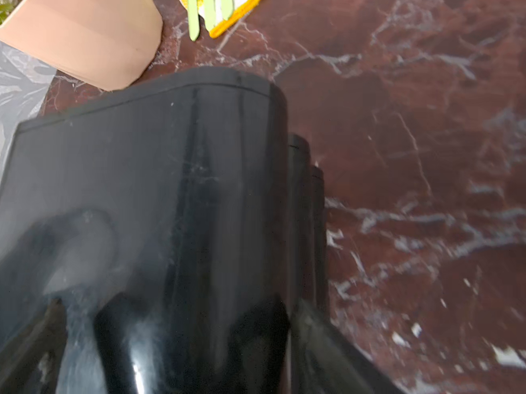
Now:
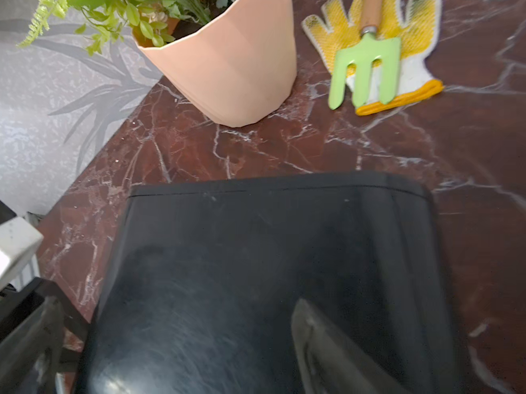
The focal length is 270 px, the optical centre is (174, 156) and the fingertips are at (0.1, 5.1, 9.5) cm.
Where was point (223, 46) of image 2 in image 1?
[61, 5]
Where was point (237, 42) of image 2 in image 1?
out of view
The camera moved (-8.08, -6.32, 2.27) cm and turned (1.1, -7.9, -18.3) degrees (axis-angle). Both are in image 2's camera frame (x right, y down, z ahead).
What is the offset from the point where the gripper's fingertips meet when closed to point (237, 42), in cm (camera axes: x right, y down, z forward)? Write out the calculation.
Match in image 1: out of view, so can't triangulate
Depth ≈ 28.6 cm
Right of the camera ≈ 6.6 cm
Down from the camera ≈ -11.2 cm
Offset = (right, down, depth) − fingertips = (6.6, -11.2, 28.6) − (0.1, 5.1, 9.5) = (6.5, -16.3, 19.1) cm
Would the fingertips close on that exact spot? no
